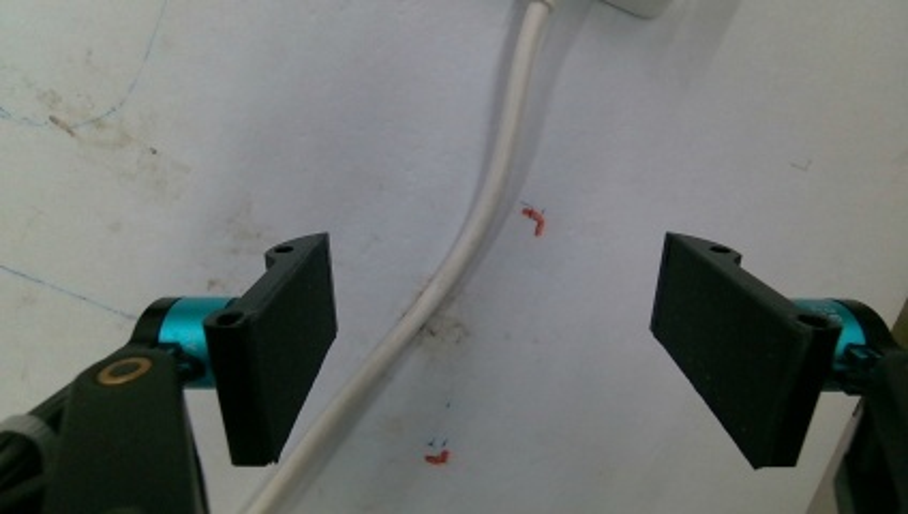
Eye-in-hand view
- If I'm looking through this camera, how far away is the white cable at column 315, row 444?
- It's 17.4 cm away.
